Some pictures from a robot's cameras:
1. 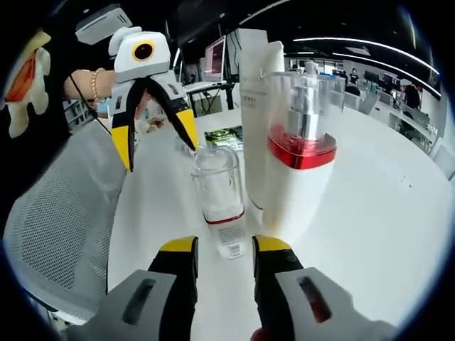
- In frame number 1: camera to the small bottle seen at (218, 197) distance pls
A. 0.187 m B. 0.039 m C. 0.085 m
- C
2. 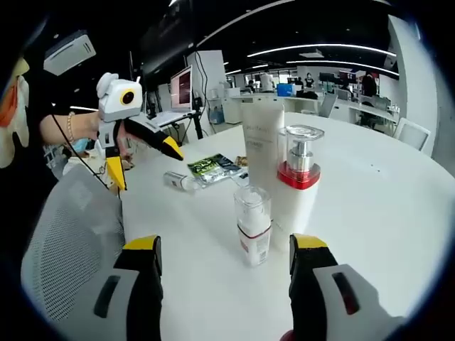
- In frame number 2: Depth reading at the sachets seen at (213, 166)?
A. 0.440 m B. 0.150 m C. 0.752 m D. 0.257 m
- A
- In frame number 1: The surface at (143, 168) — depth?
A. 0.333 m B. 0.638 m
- A
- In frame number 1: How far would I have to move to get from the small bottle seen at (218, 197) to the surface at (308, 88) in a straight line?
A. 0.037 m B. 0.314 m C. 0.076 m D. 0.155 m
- C
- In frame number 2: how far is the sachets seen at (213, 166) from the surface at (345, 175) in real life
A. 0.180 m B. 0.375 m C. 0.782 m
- B
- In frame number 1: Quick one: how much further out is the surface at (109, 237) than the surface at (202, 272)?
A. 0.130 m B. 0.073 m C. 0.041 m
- C
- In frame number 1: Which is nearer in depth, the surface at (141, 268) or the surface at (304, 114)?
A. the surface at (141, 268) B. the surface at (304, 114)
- B
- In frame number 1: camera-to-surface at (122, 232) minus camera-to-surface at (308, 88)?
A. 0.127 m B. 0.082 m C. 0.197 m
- A
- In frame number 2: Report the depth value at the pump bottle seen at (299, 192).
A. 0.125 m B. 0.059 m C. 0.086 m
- A
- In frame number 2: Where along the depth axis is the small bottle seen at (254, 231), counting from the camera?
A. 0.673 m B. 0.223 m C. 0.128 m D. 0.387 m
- C
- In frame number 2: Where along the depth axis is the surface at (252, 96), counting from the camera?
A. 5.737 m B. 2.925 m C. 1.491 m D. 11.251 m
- B
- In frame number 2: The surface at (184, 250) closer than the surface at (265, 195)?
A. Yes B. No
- B
